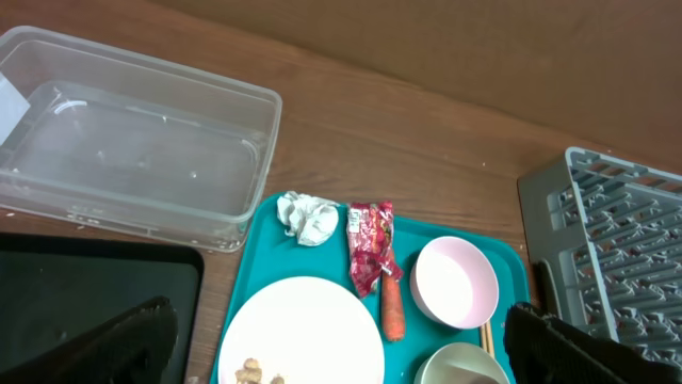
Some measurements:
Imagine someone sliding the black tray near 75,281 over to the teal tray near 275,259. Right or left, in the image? right
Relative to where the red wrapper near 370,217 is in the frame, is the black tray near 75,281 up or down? down
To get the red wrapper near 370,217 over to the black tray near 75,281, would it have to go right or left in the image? left
